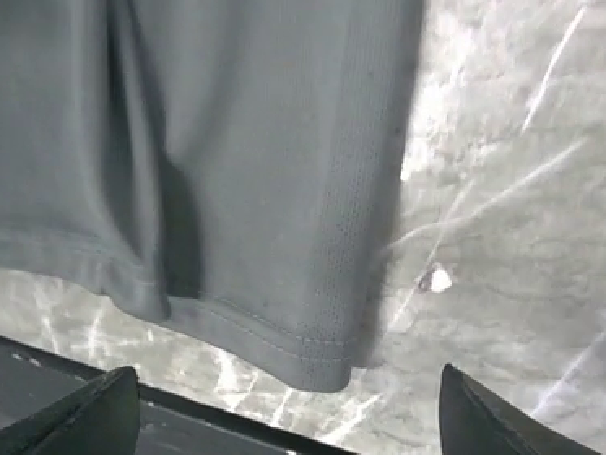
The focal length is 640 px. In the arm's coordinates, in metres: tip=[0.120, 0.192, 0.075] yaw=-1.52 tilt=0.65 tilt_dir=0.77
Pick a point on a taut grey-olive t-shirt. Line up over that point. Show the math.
Taut grey-olive t-shirt: pixel (160, 104)
Spot straight below the gripper: (385, 292)
Offset right in the picture ≈ -0.080 m
Offset up in the picture ≈ 0.054 m
Picture right, in the arm's axes = (cos(yaw), sin(yaw)) = (cos(-1.52), sin(-1.52)) = (0.051, -0.999)
Picture up, in the arm's axes = (-sin(yaw), cos(yaw)) = (0.999, 0.051)
Move = offset right · picture right + offset up · picture up = -0.080 · (0.051, -0.999) + 0.054 · (0.999, 0.051) = (0.050, 0.083) m
Target = tip + move = (0.120, 0.192) + (0.050, 0.083) = (0.170, 0.275) m
Distance to move = √(0.050² + 0.083²) = 0.097 m
Lined up already (within 0.02 m)? 0.097 ≥ 0.02, so no
